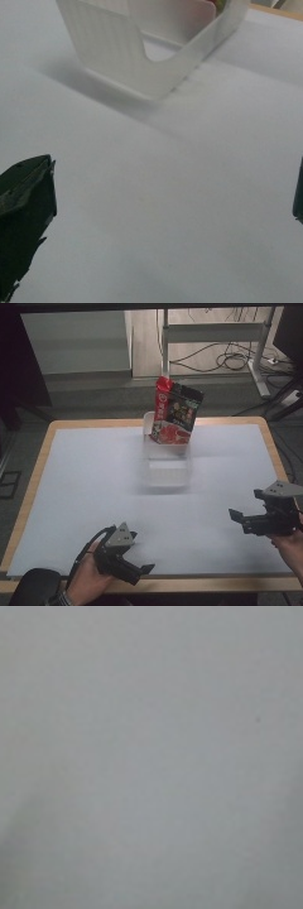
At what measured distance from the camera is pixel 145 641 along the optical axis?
0.154 meters

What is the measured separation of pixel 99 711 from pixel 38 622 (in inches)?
1.10

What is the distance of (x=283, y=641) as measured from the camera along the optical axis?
158mm

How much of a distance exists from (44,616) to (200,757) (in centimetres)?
5.0

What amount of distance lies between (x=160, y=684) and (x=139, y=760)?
0.020m

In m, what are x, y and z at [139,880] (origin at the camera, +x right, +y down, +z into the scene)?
(-0.002, 0.023, 0.124)

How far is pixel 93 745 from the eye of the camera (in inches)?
5.45

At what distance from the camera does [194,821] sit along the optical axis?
0.432 ft

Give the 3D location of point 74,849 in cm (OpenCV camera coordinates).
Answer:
(-1.4, 1.7, 12.6)

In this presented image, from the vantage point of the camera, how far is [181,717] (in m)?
0.144

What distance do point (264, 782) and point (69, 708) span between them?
0.145 feet

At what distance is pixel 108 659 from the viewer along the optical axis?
0.493ft

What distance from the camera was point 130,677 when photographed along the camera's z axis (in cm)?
14.8

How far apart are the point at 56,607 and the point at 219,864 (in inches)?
2.83

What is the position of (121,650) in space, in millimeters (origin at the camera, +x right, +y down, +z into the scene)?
(-7, -24, 152)

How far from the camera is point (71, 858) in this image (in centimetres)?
12.5

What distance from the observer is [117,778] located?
135mm
